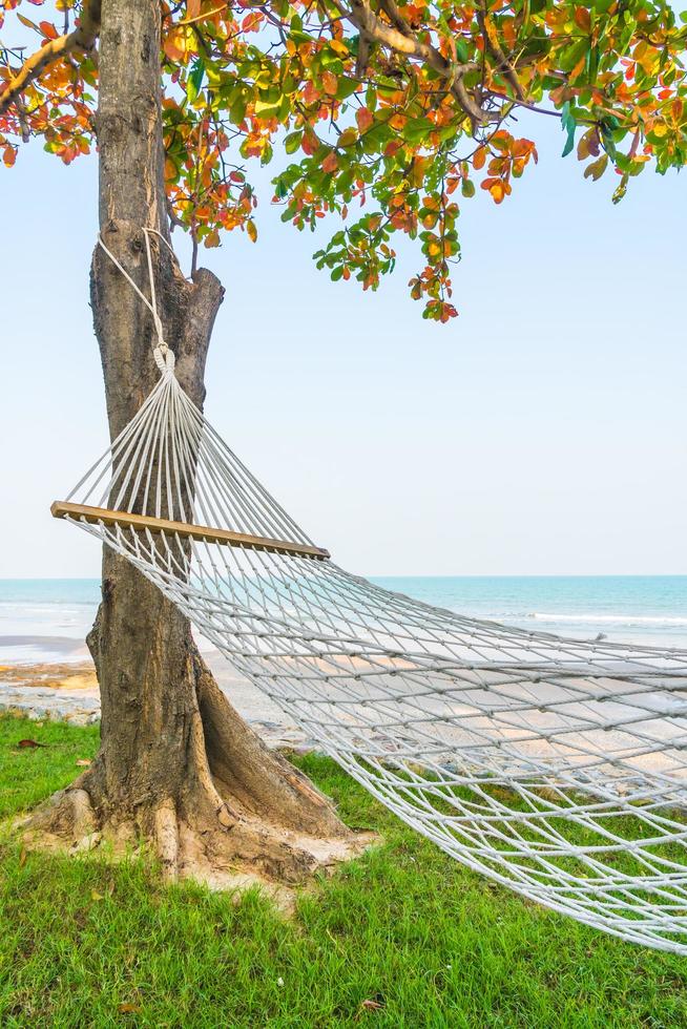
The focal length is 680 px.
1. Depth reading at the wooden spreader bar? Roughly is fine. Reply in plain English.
Depth: 2.1 metres.
